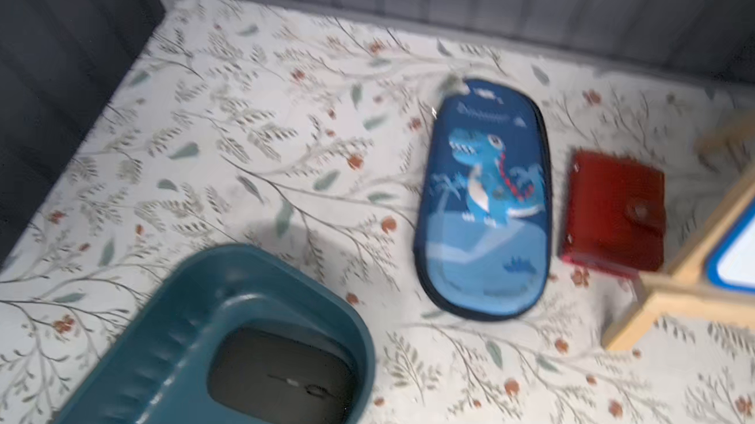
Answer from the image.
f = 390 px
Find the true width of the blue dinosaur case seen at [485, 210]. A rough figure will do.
11 cm
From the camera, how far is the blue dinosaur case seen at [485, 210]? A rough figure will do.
32 cm
